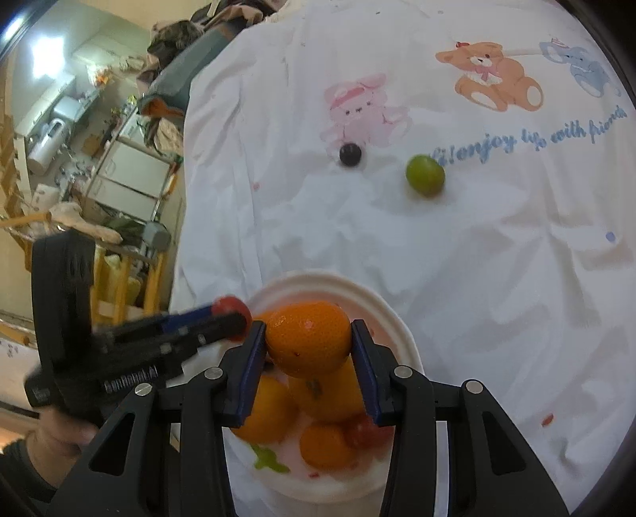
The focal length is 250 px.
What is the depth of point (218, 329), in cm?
15.7
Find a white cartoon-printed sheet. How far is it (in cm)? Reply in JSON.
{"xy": [508, 275], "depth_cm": 12.1}
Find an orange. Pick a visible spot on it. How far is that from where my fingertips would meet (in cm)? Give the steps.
Where the fingertips would meet: pixel (310, 332), depth ~ 12.9 cm
Orange: pixel (308, 338), depth ~ 10.2 cm
Forward = object depth - fingertip depth = 10.2 - 12.9 = -2.7 cm
Right of the fingertips ~ -0.1 cm
Down from the fingertips ~ -0.5 cm
Distance = sqrt(forward**2 + right**2 + down**2) = sqrt((-2.7)**2 + (-0.1)**2 + (-0.5)**2) = 2.7 cm
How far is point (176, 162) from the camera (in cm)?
223.0
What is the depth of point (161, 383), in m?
0.104
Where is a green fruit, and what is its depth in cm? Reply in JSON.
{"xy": [425, 175], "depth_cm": 16.4}
